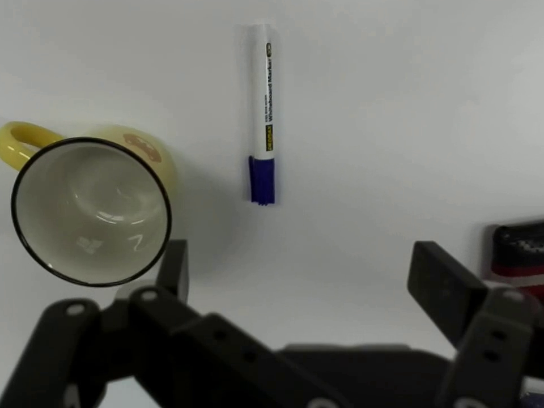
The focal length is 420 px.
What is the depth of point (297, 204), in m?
0.341
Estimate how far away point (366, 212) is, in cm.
34.4
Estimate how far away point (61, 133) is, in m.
0.317
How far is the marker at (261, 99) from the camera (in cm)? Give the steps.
Physical size ≈ 13.2 cm
Endpoints: (261, 24), (261, 204)
Size in the image = 204 - 24 = 180 px
Distance = focal length × physical size / size in the image = 420 × 13.2 / 180 = 30.8 cm
